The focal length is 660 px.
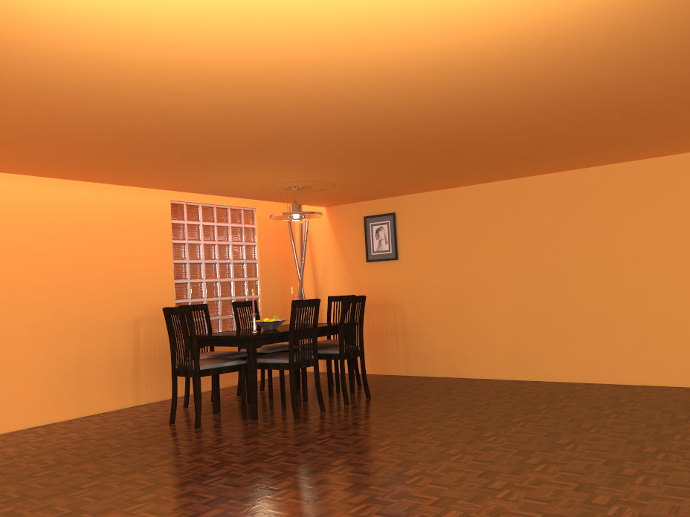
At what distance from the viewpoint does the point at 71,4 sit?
6.15 feet

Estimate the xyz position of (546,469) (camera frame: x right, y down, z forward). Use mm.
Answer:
(900, 947, 2958)

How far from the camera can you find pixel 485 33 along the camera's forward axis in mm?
2303

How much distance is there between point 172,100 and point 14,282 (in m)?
2.49

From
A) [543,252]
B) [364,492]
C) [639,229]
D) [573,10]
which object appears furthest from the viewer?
[543,252]

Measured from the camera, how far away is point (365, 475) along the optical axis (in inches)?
118

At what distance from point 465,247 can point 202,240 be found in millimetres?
2389

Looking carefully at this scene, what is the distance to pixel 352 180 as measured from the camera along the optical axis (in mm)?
5264

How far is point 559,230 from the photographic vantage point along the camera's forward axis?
5431 mm

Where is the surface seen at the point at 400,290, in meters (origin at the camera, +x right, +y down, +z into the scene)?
(0.53, 0.30, 6.32)

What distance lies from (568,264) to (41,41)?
172 inches

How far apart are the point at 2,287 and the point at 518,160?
3.74 meters

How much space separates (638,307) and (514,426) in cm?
185

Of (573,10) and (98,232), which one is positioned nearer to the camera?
(573,10)

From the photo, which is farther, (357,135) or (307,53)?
(357,135)

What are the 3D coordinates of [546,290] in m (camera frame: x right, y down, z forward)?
(1.66, 0.27, 5.49)

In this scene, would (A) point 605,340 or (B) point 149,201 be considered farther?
(B) point 149,201

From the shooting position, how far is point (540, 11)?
2142 millimetres

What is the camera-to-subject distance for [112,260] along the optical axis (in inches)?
206

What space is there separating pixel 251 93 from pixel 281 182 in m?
2.33

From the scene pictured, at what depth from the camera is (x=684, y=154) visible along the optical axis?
4900 millimetres

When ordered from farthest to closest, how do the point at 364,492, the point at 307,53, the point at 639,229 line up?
the point at 639,229 → the point at 364,492 → the point at 307,53

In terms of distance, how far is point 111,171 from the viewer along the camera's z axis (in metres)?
4.33
